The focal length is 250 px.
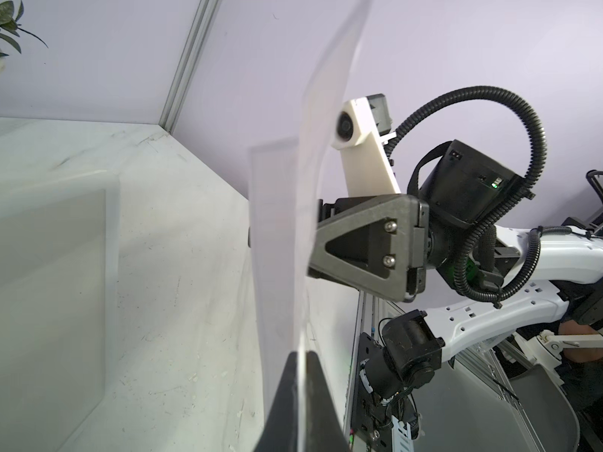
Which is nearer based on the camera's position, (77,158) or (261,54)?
(77,158)

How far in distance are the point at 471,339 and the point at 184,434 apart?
40.2 centimetres

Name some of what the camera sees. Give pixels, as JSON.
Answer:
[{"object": "sheet", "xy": [290, 235]}]

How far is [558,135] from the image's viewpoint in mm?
522

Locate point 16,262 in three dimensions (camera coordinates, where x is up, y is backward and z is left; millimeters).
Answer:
(-16, -119, 131)

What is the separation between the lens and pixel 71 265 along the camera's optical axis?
5.92 inches

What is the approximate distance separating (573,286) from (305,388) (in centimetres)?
48.2

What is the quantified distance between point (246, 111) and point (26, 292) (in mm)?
662

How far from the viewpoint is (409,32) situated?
1.786ft

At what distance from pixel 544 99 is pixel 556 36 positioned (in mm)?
105

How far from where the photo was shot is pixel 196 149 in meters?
0.784

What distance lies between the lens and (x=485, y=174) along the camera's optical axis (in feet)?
0.639

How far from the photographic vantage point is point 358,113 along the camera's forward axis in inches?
7.33

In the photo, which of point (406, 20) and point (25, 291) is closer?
point (25, 291)

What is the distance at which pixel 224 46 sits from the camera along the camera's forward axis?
66.9cm

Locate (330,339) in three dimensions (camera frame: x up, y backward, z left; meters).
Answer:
(-0.203, -0.485, -0.056)

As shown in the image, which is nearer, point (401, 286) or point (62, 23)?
point (401, 286)

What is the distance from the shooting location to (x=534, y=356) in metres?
1.020
